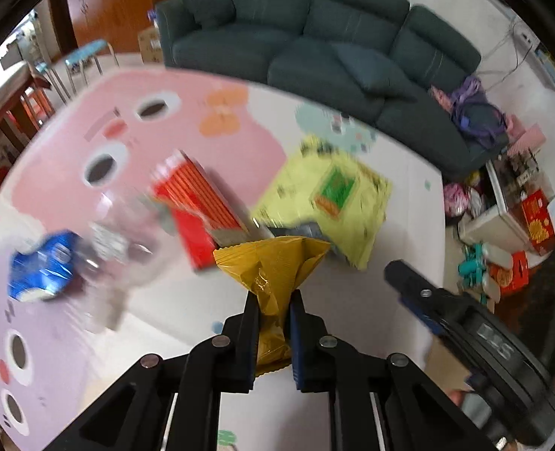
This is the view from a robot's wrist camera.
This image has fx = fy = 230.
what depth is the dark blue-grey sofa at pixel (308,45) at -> 100.4 centimetres
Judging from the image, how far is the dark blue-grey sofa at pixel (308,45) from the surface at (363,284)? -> 134.9 centimetres
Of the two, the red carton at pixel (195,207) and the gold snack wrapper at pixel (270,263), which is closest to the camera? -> the gold snack wrapper
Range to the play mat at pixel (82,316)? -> 13.0 centimetres
